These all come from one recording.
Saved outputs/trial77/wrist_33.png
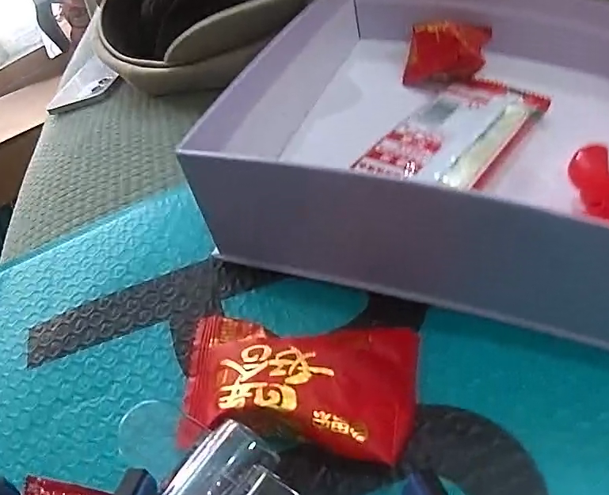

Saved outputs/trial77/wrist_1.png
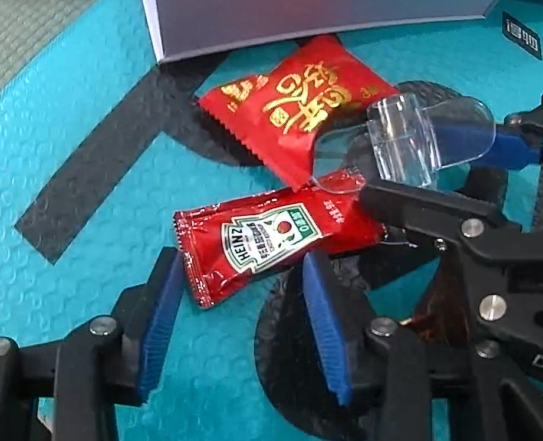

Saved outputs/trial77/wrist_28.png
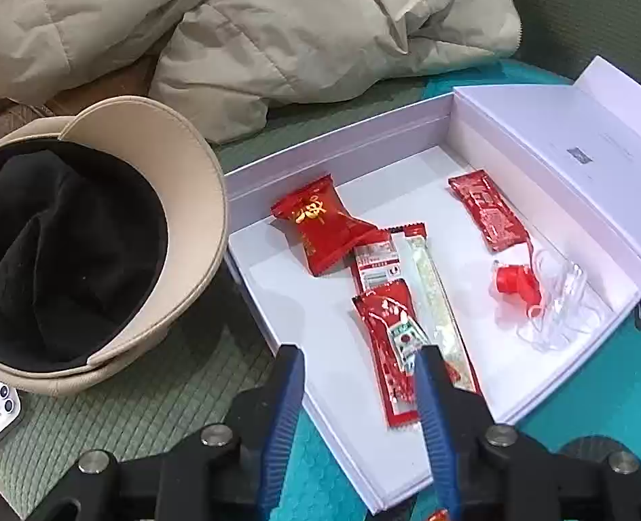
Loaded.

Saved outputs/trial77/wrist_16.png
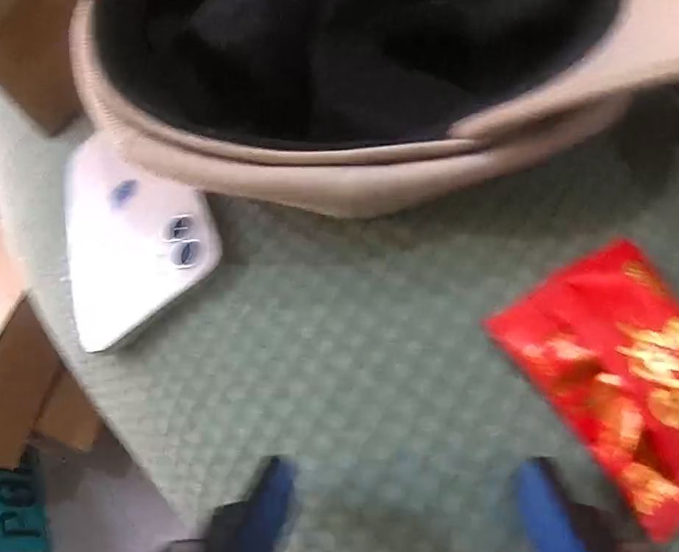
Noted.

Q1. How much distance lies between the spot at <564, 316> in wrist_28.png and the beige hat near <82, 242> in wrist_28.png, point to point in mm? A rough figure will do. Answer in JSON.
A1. {"value_mm": 332}

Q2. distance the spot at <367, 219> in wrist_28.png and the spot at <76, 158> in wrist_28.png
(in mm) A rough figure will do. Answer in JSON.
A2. {"value_mm": 220}

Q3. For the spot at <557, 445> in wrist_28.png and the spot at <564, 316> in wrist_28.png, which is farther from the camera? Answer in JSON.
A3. {"value": "spot at <564, 316> in wrist_28.png"}

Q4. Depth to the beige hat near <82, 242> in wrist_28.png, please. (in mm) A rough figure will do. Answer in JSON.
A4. {"value_mm": 248}

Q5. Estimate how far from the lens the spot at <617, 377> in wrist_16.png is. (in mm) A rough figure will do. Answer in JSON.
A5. {"value_mm": 104}

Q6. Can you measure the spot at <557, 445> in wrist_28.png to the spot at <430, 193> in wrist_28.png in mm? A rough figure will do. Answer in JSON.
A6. {"value_mm": 213}

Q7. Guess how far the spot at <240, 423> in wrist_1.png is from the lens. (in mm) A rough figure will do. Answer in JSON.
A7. {"value_mm": 116}

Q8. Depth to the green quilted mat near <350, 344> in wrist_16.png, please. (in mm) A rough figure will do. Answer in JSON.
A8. {"value_mm": 137}

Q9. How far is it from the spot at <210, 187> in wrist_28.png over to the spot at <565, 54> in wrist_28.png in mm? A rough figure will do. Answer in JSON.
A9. {"value_mm": 485}

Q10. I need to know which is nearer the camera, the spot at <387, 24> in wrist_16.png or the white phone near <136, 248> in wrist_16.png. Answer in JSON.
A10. {"value": "spot at <387, 24> in wrist_16.png"}

